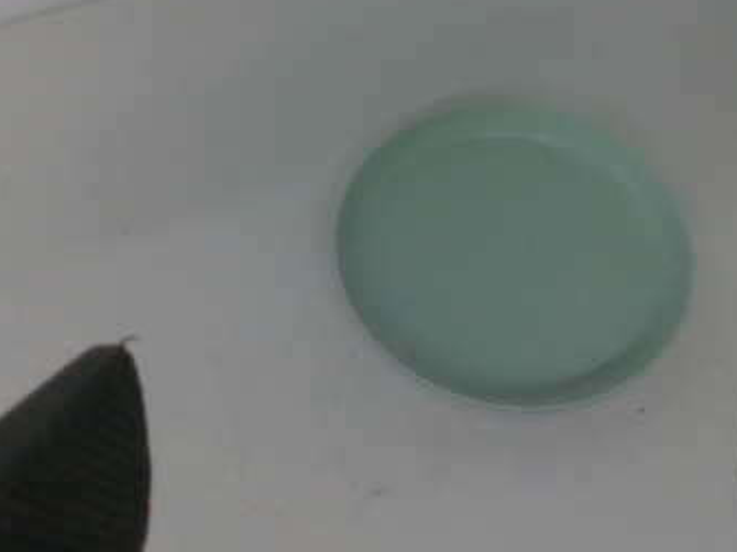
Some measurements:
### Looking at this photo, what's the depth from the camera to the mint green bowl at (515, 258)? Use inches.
20.8 inches

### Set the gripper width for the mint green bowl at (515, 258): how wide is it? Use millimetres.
187 millimetres

